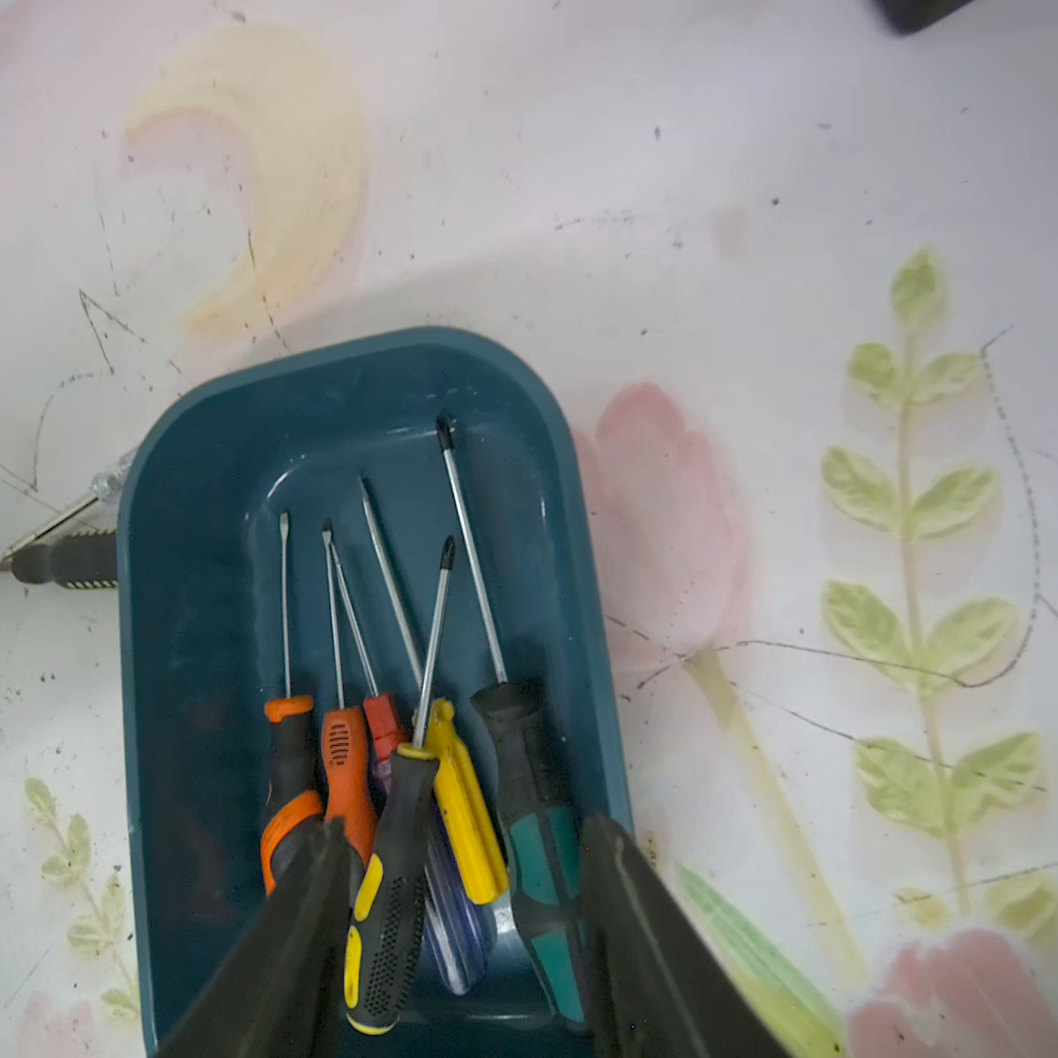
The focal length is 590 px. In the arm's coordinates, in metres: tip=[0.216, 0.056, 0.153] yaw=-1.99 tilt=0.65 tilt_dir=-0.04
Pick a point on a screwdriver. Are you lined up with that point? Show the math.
Screwdriver: at (533, 802)
Going straight down, the gripper lands at: (561, 712)
Gap right in the picture ≈ -0.006 m
Gap up in the picture ≈ -0.025 m
Picture right, in the arm's axes = (cos(yaw), sin(yaw)) = (cos(-1.99), sin(-1.99)) = (-0.407, -0.913)
Picture up, in the arm's axes = (-sin(yaw), cos(yaw)) = (0.913, -0.407)
Move = gap right × picture right + gap up × picture up = -0.006 × (-0.407, -0.913) + (-0.025) × (0.913, -0.407) = (-0.020, 0.016) m
Target = tip + move = (0.216, 0.056) + (-0.020, 0.016) = (0.196, 0.072) m
Distance to move = √((-0.020)² + 0.016²) = 0.026 m
Lined up (within 0.02 m)? 0.026 ≥ 0.02, so no
